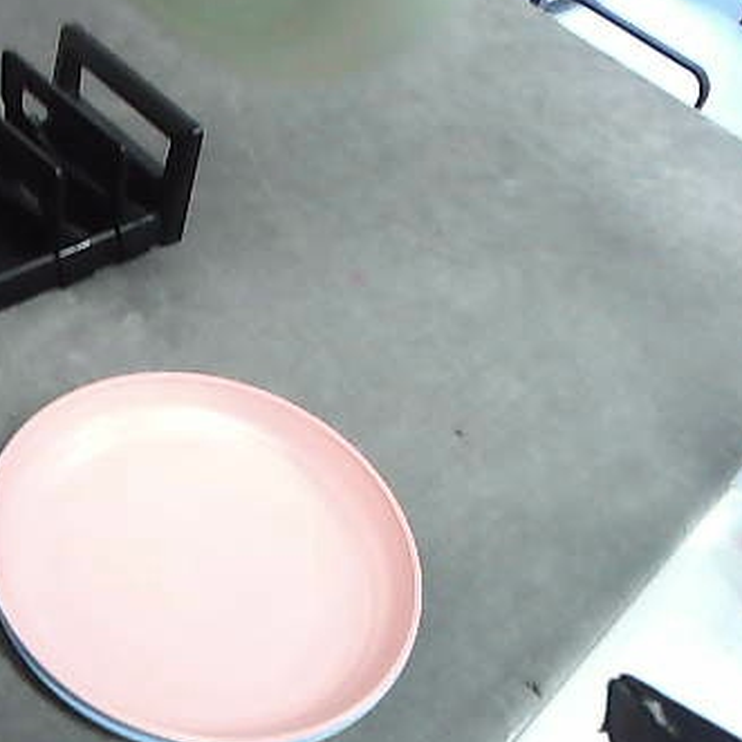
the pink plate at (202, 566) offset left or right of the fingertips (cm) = left: 2.4
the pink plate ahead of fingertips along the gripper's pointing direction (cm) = 32.8
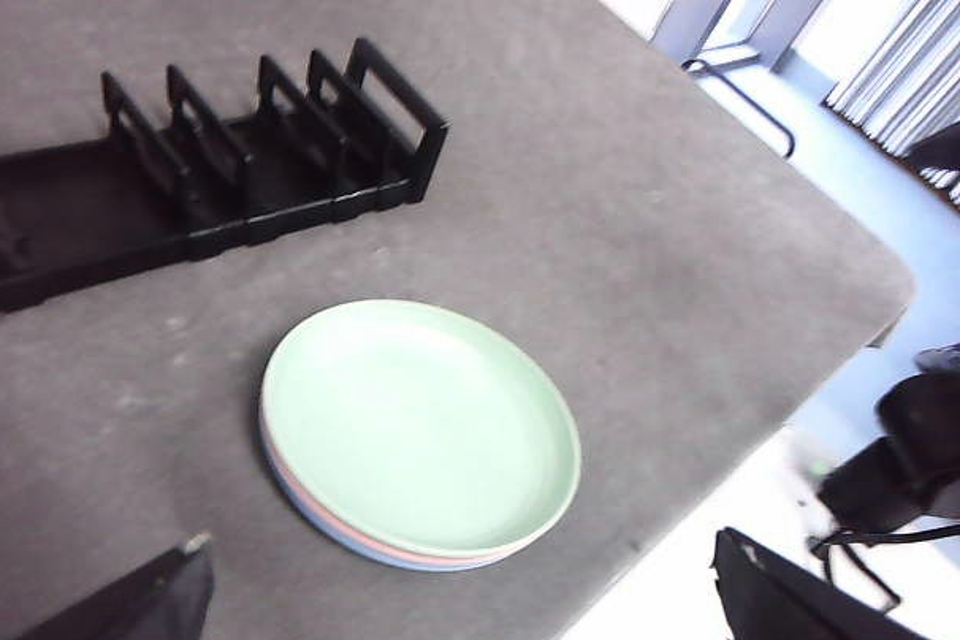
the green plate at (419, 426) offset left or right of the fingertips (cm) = left: 3.2
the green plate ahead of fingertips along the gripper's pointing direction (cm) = 33.4
